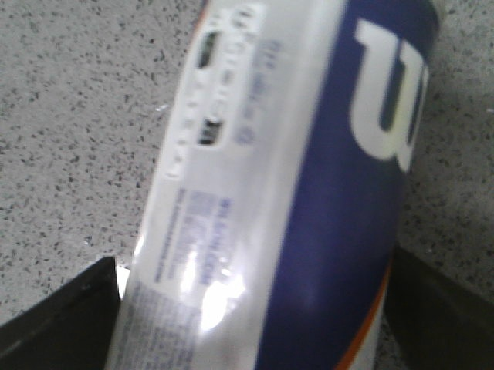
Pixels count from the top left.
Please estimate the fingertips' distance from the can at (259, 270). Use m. 0.039
